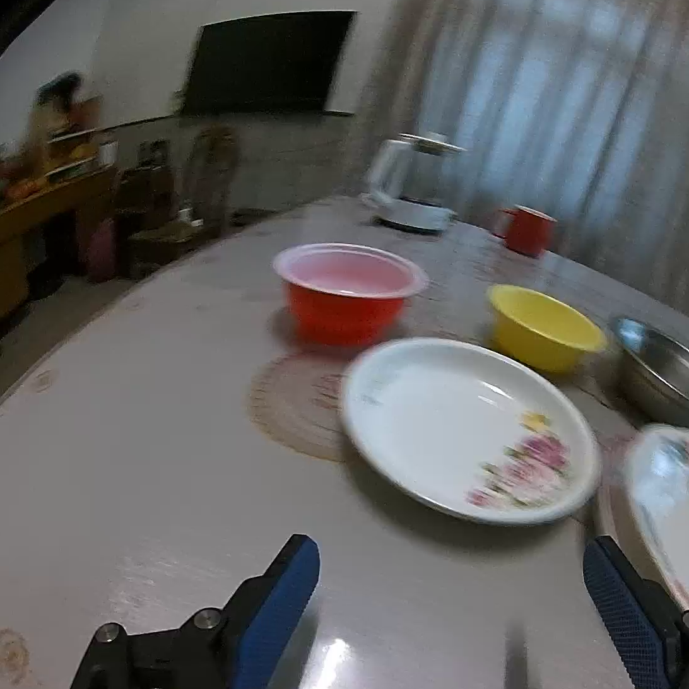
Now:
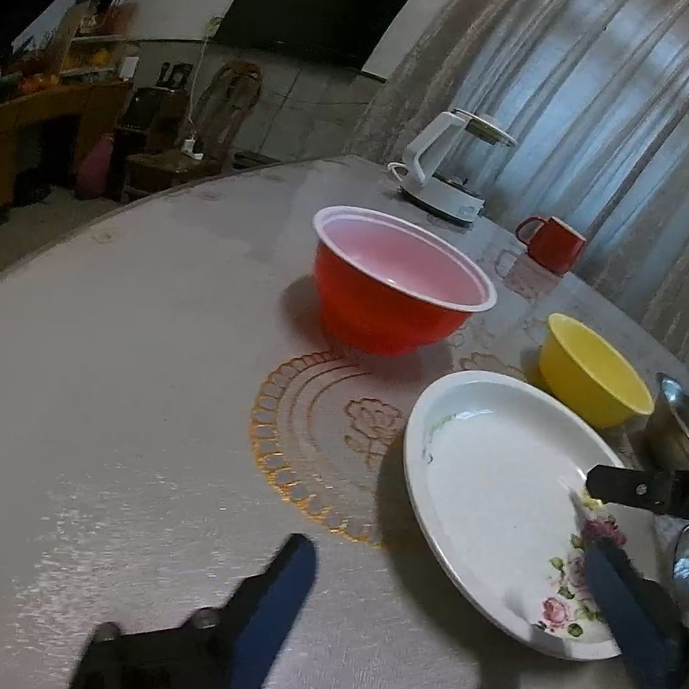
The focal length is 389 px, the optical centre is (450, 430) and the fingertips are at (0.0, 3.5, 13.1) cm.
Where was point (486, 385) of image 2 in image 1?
[420, 347]
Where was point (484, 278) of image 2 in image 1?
[414, 269]
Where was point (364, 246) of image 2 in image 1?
[321, 272]
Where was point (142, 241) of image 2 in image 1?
[162, 303]
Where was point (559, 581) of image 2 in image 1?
[490, 480]
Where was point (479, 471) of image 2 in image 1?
[418, 408]
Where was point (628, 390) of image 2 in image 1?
[572, 333]
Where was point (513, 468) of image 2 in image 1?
[451, 404]
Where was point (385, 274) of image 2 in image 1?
[338, 288]
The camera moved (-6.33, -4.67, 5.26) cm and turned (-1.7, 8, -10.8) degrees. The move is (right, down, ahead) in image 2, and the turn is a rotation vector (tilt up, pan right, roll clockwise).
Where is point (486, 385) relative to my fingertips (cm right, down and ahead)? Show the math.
Same point in image 1: (420, 347)
Lens distortion: small
Corrected for the turn = (420, 347) rotated by (1.7, -8, 10.8) degrees = (382, 324)
Shift in x = 382 − 486 = -104 px
Pixels from centre = 382 − 450 = -68 px
Depth = (focal length × move right − pixels from centre × move ahead) ÷ shift = (389 × (-6.33) − (-68) × 5.26) ÷ (-104) = (-2462.37 − (-357.68)) ÷ (-104) = -2104.69 ÷ (-104) = 20.2 cm
Right of the camera = (x − centre x) × depth ÷ focal length = (486 − 450) × 20.2 ÷ 389 = 1.9 cm
Down from the camera = (y − centre y) × depth ÷ focal length = (385 − 430) × 20.2 ÷ 389 = -2.3 cm
From the fingertips = (right, down, depth) − fingertips = (1.9, -2.3, 20.2) − (0.0, 3.5, 13.1) = (1.9, -5.8, 7.1) cm
Between the fingers? no
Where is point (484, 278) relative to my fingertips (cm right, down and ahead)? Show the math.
Same point in image 1: (414, 269)
Lens distortion: small
Corrected for the turn = (414, 269) rotated by (1.7, -8, 10.8) degrees = (391, 243)
Shift in x = 391 − 484 = -93 px
Pixels from centre = 391 − 450 = -59 px
Depth = (focal length × move right − pixels from centre × move ahead) ÷ shift = (389 × (-6.33) − (-59) × 5.26) ÷ (-93) = (-2462.37 − (-310.34)) ÷ (-93) = -2152.03 ÷ (-93) = 23.1 cm
Right of the camera ≈ 2.2 cm
Down from the camera ≈ -9.5 cm
From the fingertips = (right, down, depth) − fingertips = (2.2, -9.5, 23.1) − (0.0, 3.5, 13.1) = (2.2, -13.0, 10.0) cm
Between the fingers? no
